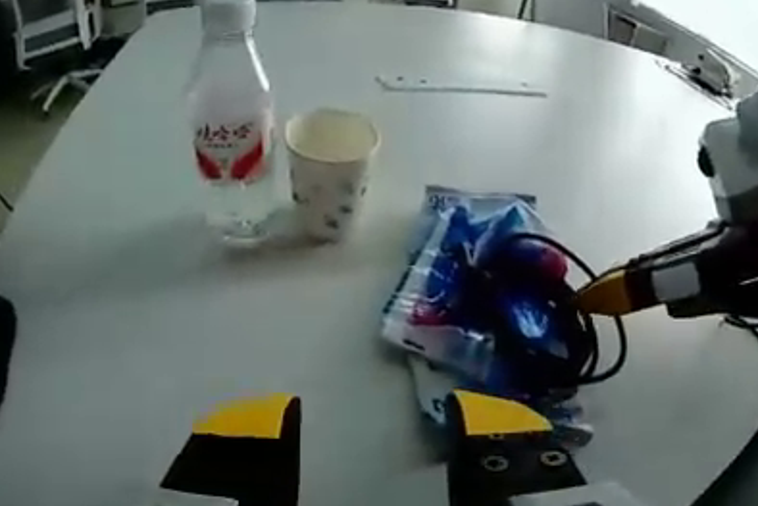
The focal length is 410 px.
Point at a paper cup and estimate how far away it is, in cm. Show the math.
Location: (333, 145)
Opposite edges: (331, 110), (331, 239)
Size in pixels = 239 - 110 = 129 px
Physical size ≈ 9.8 cm
Distance = focal length × physical size / size in pixels = 410 × 9.8 / 129 = 31.1 cm
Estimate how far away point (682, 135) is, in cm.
63.2
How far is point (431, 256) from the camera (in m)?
0.278
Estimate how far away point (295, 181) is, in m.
0.275
